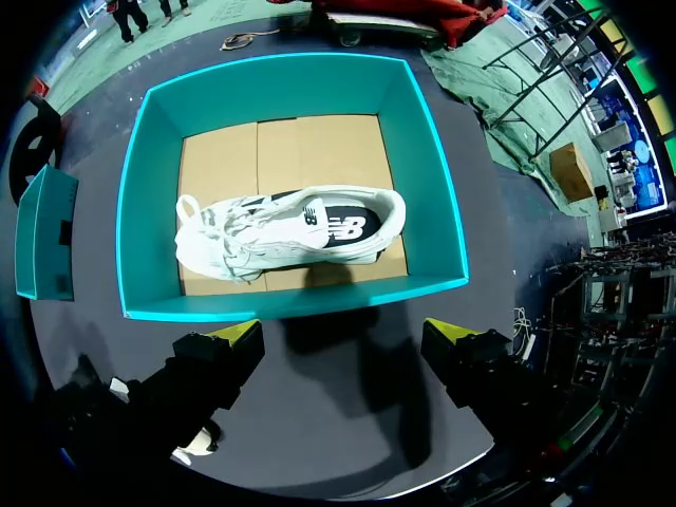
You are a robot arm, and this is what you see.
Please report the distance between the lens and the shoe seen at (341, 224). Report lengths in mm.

That's 276 millimeters.

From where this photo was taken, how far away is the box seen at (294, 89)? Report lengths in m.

It's roughly 0.264 meters from the lens.

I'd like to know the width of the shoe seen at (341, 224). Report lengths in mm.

Around 75 millimeters across.

